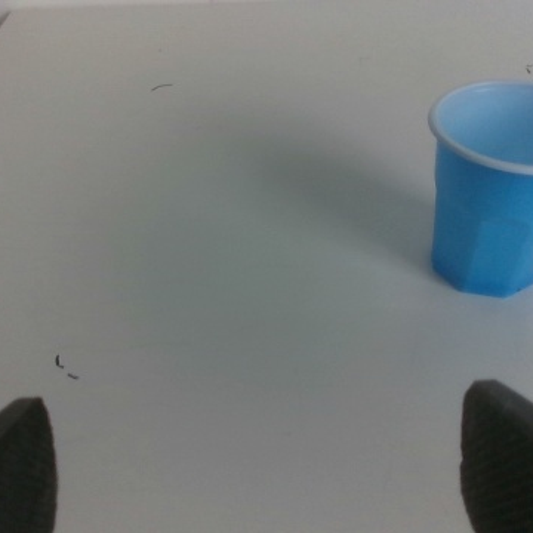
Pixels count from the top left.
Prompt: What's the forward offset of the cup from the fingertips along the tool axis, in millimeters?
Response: 201 mm

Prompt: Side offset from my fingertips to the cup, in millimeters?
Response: right by 124 mm

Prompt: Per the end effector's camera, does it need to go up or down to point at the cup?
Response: up

